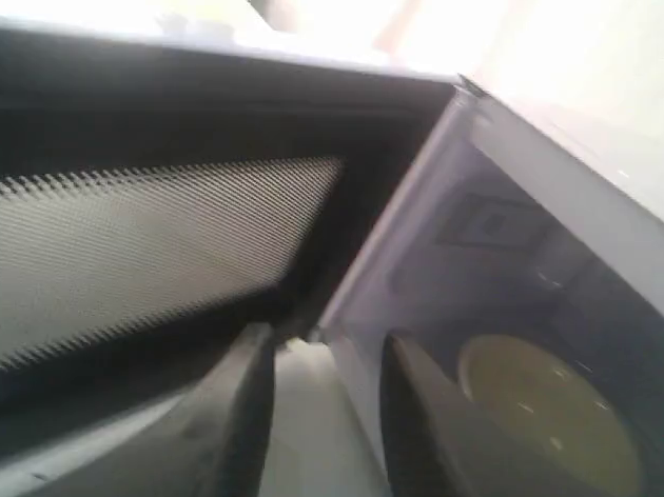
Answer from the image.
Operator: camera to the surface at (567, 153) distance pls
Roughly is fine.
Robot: 25 centimeters
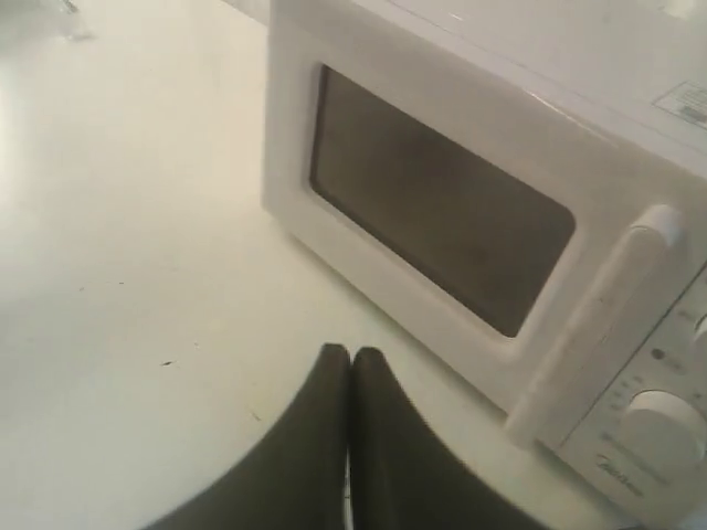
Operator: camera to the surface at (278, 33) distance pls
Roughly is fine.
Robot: 44 centimeters
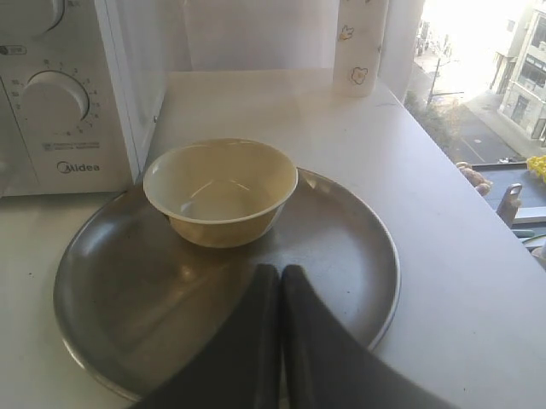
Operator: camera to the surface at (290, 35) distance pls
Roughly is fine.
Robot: 81 centimeters
